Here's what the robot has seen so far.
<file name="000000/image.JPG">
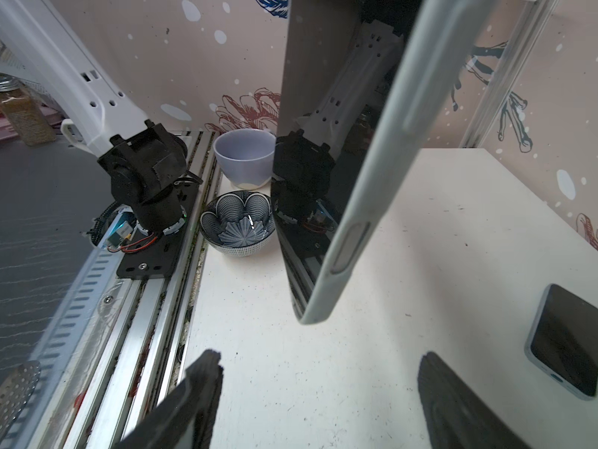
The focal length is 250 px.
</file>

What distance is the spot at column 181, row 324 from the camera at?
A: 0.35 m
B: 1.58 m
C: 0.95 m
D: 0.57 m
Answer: A
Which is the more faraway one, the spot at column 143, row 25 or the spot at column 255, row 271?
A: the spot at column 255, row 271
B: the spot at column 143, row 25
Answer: B
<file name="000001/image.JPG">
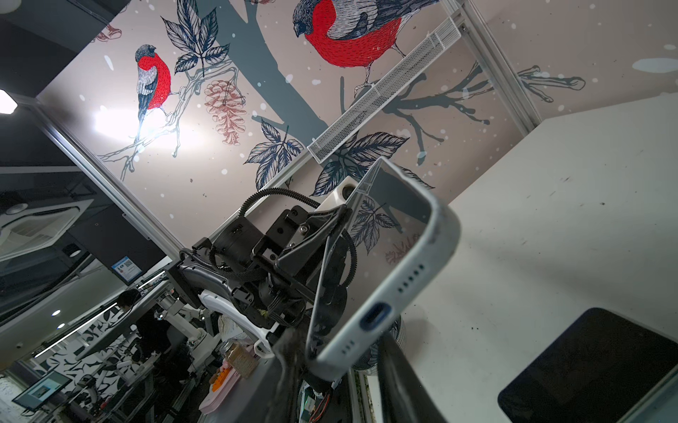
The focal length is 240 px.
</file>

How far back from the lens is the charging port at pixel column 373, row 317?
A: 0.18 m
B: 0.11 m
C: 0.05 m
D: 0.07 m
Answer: D
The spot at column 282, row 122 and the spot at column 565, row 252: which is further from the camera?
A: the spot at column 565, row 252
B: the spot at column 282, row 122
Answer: B
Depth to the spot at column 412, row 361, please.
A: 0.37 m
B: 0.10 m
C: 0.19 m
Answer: A
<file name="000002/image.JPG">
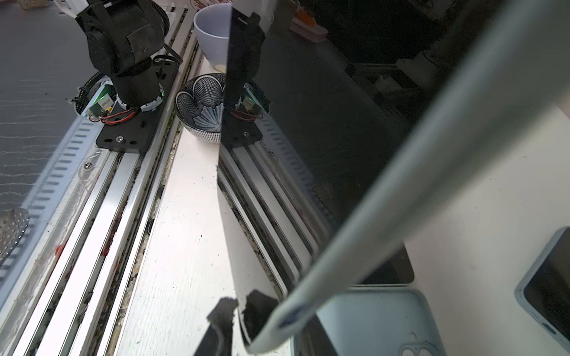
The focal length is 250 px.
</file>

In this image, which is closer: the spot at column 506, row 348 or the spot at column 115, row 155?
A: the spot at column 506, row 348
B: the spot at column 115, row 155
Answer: A
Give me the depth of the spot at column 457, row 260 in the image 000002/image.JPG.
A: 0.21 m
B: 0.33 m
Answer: B
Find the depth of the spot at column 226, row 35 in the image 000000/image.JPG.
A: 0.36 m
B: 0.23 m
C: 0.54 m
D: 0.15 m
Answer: C
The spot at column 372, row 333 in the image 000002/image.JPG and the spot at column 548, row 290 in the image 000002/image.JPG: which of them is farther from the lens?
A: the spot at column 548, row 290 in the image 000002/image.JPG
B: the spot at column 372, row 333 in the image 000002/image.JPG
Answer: A
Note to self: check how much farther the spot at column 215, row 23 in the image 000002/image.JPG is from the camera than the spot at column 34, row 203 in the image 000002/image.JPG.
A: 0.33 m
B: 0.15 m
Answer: B
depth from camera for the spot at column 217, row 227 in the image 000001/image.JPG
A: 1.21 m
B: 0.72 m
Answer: B
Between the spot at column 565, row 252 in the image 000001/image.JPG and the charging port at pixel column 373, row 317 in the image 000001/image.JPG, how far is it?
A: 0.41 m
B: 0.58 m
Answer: A
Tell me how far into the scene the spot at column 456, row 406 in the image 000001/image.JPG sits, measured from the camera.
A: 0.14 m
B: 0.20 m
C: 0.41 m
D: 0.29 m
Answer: D
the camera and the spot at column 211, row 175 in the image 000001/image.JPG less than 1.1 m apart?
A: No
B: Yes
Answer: B
